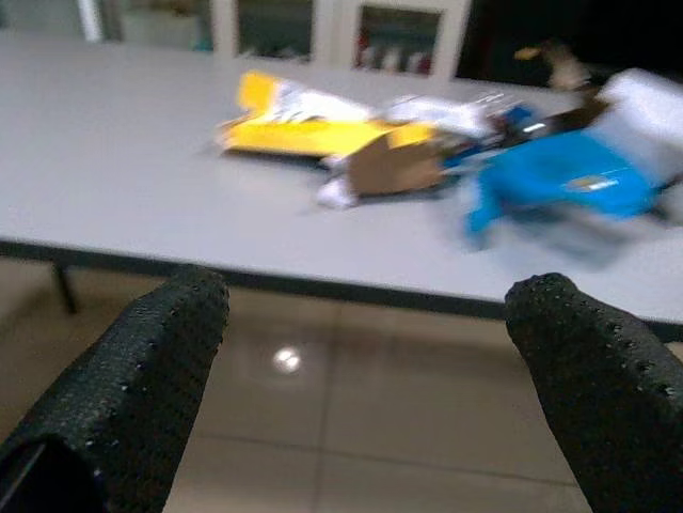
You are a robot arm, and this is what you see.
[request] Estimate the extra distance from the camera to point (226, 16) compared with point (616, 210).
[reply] 1008 millimeters.
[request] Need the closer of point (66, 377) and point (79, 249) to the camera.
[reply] Point (66, 377).
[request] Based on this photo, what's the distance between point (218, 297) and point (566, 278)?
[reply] 76 millimeters.
